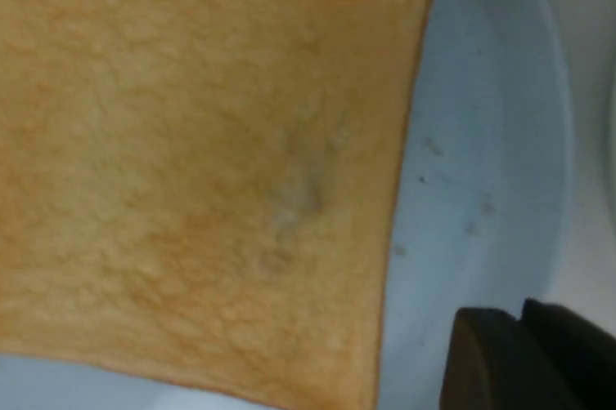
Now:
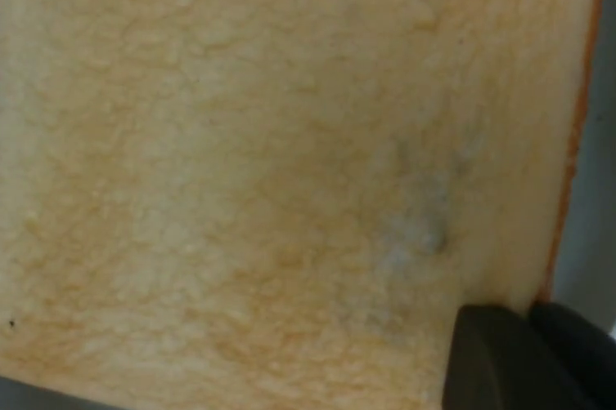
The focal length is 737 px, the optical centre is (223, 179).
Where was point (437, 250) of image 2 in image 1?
moved
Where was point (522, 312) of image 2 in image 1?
on the gripper
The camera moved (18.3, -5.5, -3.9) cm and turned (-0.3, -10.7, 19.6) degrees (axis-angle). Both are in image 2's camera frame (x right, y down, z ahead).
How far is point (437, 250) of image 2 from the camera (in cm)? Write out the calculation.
Same point in image 1: it moved, so can't triangulate
Depth by eye ≈ 12.6 cm
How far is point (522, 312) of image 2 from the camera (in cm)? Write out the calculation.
Same point in image 1: it moves with the camera, so can't triangulate
Depth by eye ≈ 12.0 cm
